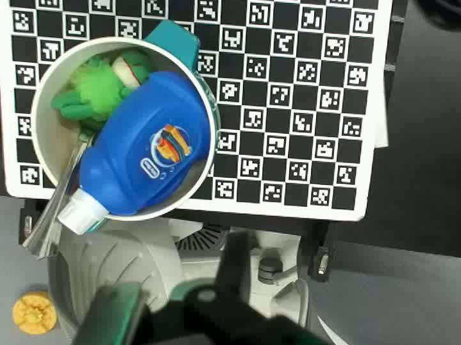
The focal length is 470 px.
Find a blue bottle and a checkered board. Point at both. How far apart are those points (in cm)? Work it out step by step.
Blue bottle: at (152, 141), depth ≈ 33.7 cm
Checkered board: at (289, 25), depth ≈ 39.7 cm
Difference across the image ≈ 14.3 cm
Depth difference = 39.7 - 33.7 = 6.0 cm
Distance = sqrt(difference across the image^2 + depth difference^2) = sqrt(14.3^2 + 6.0^2) = 15.5 cm
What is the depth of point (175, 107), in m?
0.34
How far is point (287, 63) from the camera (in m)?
0.40
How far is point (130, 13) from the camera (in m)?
0.39
